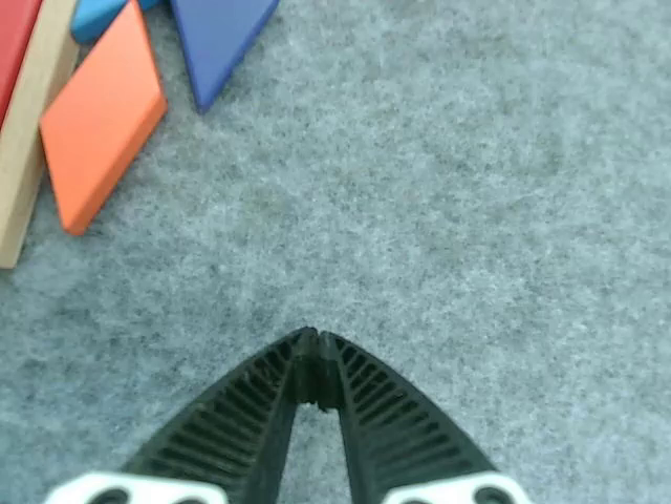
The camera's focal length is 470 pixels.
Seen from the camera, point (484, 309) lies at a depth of 14 centimeters.
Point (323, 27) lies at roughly 16 centimeters from the camera.
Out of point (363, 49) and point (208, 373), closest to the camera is point (208, 373).
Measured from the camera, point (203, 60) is 14 centimeters away.
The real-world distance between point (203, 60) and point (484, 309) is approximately 11 centimeters.
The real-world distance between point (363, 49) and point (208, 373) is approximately 11 centimeters.
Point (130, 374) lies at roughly 13 centimeters from the camera.
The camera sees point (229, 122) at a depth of 15 centimeters.
